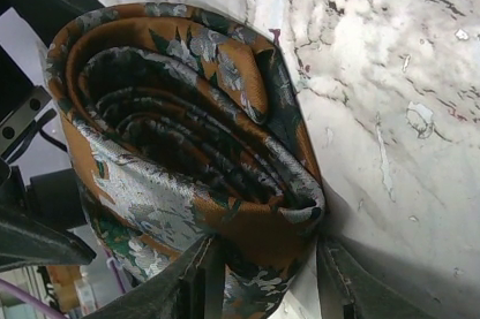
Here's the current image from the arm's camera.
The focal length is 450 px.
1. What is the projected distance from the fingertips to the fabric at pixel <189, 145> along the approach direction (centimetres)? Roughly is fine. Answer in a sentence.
Ignoring sideways offset, the fabric at pixel <189, 145> is ahead of the fingertips along the tool axis by 3 centimetres.
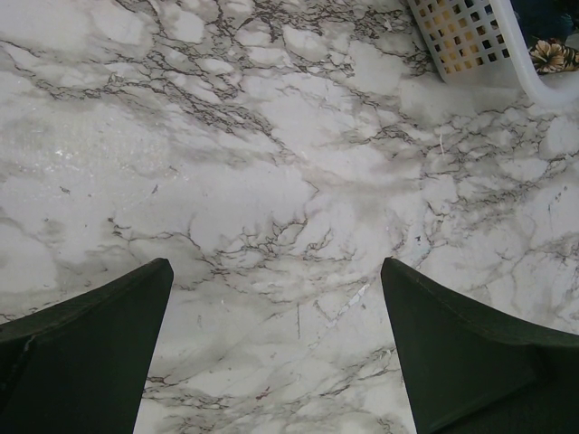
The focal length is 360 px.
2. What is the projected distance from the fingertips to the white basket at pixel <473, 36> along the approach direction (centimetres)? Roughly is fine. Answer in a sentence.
Ignoring sideways offset, the white basket at pixel <473, 36> is ahead of the fingertips along the tool axis by 19 centimetres.
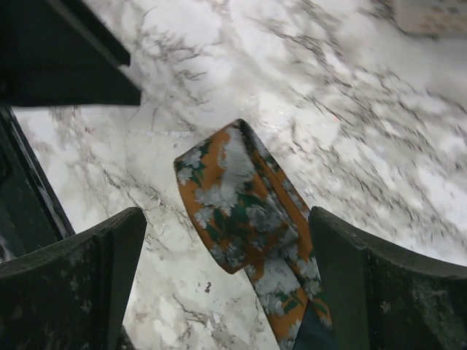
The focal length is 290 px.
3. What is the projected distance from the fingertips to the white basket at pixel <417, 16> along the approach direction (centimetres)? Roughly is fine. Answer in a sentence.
Ignoring sideways offset, the white basket at pixel <417, 16> is ahead of the fingertips along the tool axis by 14 centimetres.
